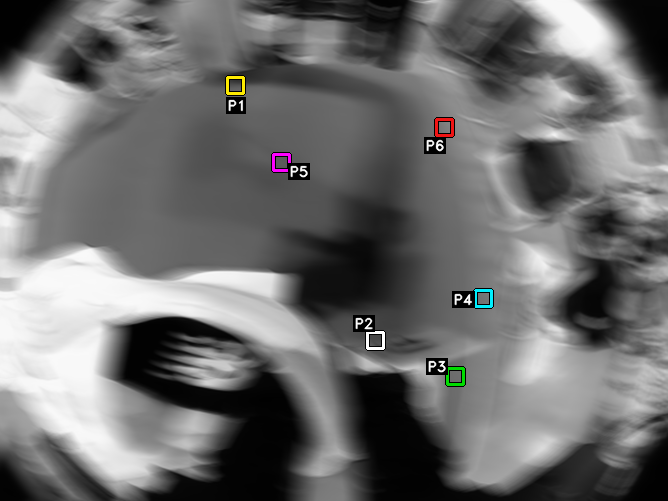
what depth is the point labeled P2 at About 37.9cm from the camera.
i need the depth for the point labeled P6 I'd estimate 48.1cm.
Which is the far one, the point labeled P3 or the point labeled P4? The farther one is the point labeled P4.
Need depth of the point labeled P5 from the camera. Looks like 40.8cm.
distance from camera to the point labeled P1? Depth: 41.6cm.
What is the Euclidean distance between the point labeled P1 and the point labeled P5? roughly 26.4cm
